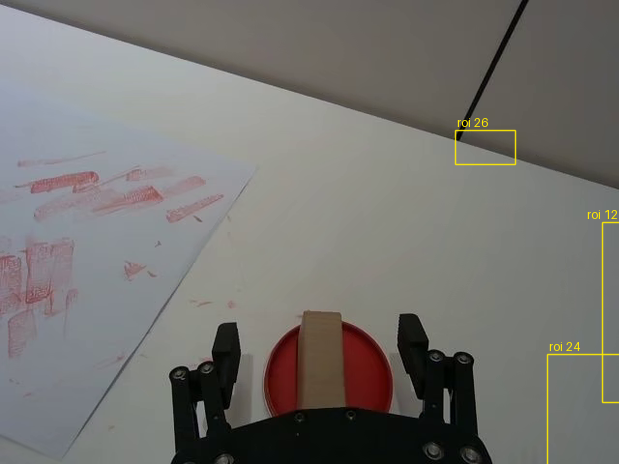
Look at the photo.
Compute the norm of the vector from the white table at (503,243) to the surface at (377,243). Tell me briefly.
Straight line: 0.089 metres.

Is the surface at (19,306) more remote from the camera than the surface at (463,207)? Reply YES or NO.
NO

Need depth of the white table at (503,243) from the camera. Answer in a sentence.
Its depth is about 0.262 metres.

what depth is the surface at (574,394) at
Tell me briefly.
About 0.209 metres.

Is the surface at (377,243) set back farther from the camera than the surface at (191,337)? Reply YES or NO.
YES

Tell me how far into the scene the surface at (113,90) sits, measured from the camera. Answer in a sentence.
The surface at (113,90) sits about 0.325 metres away.

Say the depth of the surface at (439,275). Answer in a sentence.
Its depth is about 0.245 metres.

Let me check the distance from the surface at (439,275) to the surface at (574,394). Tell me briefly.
About 0.095 metres apart.

